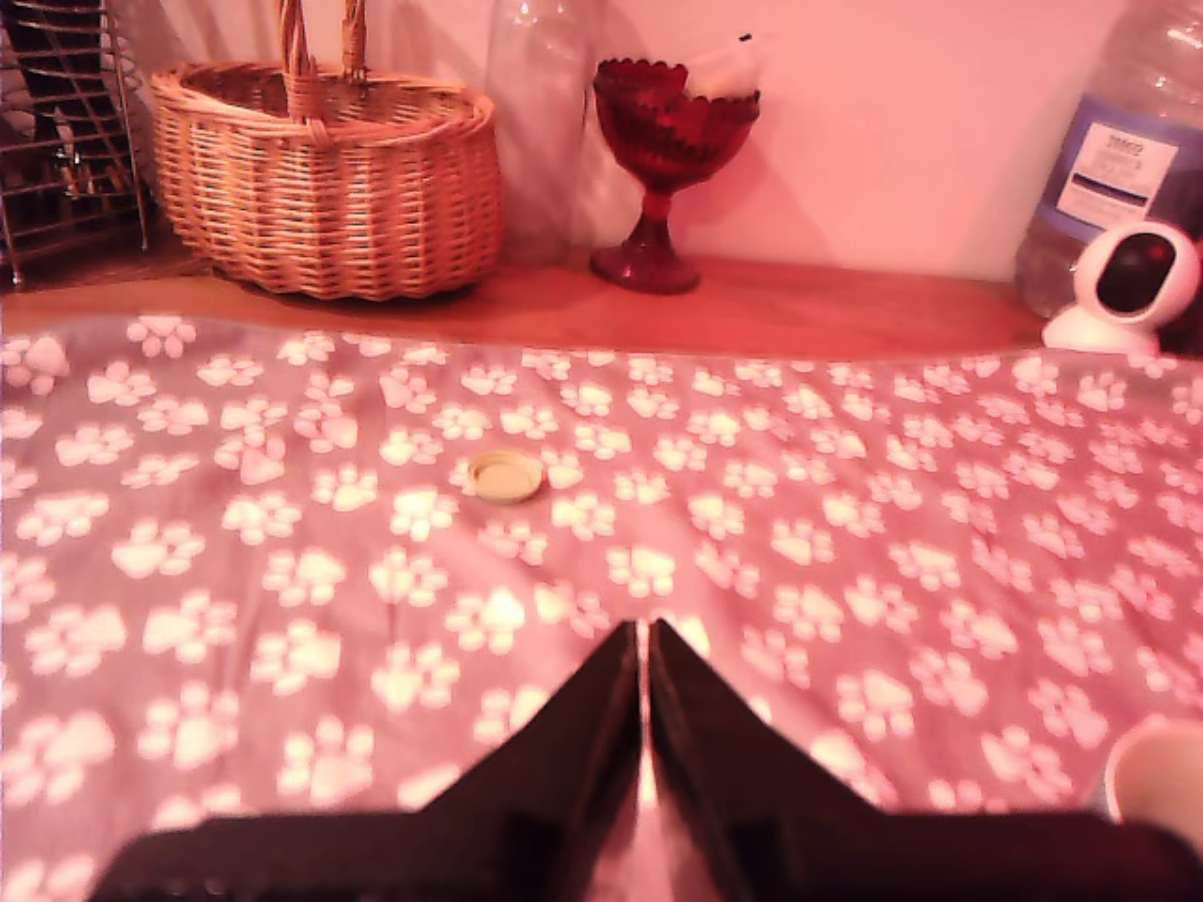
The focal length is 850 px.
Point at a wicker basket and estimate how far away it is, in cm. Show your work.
Pixel: (324, 183)
Edge pixels: (159, 159), (495, 141)
Size in pixels = sqrt((495 - 159)^2 + (159 - 141)^2) = 336 px
Physical size: about 21.1 cm
Distance from the camera = focal length * physical size / size in pixels = 850 * 21.1 / 336 = 53.4 cm
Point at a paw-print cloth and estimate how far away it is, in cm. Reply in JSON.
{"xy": [933, 562], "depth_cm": 42.5}
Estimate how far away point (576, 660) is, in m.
0.331
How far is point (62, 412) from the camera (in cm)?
41.7
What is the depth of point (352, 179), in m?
0.508
